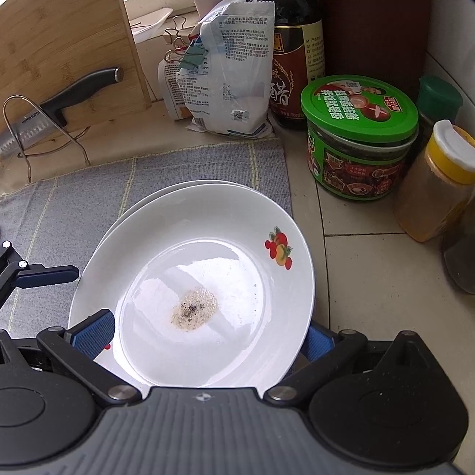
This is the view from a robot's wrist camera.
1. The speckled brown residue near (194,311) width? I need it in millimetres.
Best guess: 31 millimetres.
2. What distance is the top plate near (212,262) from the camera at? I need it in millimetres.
It's about 181 millimetres away.
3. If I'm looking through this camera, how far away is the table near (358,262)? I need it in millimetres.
The depth is 195 millimetres.
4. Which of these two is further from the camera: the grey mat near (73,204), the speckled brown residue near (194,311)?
That would be the grey mat.
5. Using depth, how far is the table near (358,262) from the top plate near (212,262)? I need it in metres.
I get 0.121 metres.
